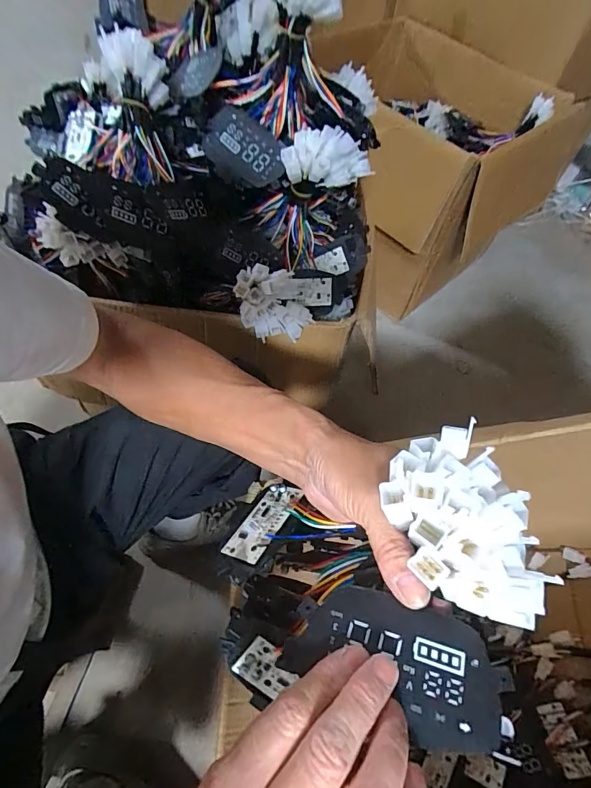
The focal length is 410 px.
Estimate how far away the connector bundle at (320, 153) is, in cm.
52.0
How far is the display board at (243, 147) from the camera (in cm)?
52.9
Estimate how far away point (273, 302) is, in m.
0.502
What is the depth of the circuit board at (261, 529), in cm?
35.9
